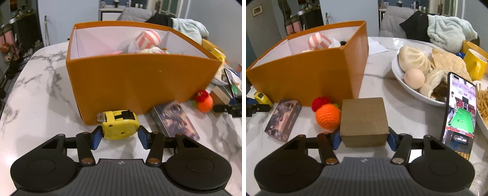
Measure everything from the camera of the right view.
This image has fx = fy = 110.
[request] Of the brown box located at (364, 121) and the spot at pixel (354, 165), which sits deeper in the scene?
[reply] The brown box located at (364, 121)
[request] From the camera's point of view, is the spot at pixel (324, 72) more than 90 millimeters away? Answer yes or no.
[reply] Yes
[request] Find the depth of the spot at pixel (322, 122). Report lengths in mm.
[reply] 155 millimeters
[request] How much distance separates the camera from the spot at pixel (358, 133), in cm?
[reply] 11.2 centimeters
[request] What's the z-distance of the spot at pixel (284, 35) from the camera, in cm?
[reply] 176.1 centimeters
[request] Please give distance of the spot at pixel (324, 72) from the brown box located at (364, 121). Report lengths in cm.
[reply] 8.4 centimeters
